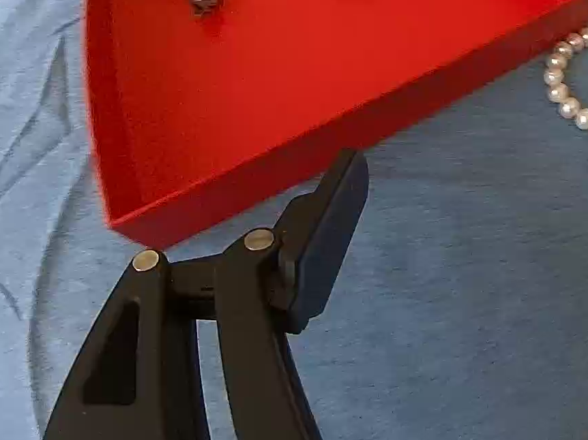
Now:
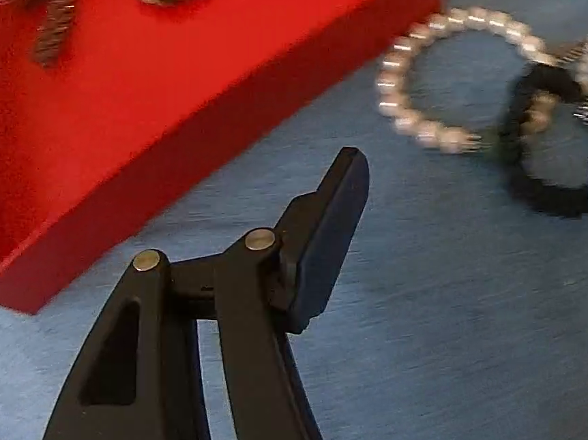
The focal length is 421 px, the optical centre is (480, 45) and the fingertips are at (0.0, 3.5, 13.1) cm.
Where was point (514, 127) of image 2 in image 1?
out of view
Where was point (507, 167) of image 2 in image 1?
out of view
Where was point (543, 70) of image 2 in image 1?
out of view
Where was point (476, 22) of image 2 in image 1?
out of view
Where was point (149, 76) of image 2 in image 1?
[329, 41]
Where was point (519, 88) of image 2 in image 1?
out of view
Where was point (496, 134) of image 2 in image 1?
out of view
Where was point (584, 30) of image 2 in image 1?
out of view
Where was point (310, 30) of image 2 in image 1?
[505, 30]
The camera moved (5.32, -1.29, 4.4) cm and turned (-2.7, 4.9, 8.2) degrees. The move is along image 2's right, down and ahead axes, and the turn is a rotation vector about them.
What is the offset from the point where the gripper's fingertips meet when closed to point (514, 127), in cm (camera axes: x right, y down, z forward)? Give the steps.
In image 1: out of view, so can't triangulate
Estimated depth ≈ 14.2 cm
Right of the camera = (x - centre x) × depth / focal length = (514 - 480) × 14.2 / 421 = 1.1 cm
Down from the camera = (y - centre y) × depth / focal length = (127 - 45) × 14.2 / 421 = 2.8 cm
Offset = (right, down, depth) - fingertips = (1.1, 2.8, 14.2) - (0.0, 3.5, 13.1) = (1.1, -0.7, 1.1) cm
Would closing now pinch that exact spot? maybe
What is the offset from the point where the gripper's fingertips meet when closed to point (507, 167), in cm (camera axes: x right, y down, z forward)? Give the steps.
In image 1: out of view, so can't triangulate
Estimated depth ≈ 13.7 cm
Right of the camera = (x - centre x) × depth / focal length = (507 - 480) × 13.7 / 421 = 0.9 cm
Down from the camera = (y - centre y) × depth / focal length = (167 - 45) × 13.7 / 421 = 4.0 cm
Offset = (right, down, depth) - fingertips = (0.9, 4.0, 13.7) - (0.0, 3.5, 13.1) = (0.9, 0.5, 0.6) cm
Would closing now pinch that exact spot? yes
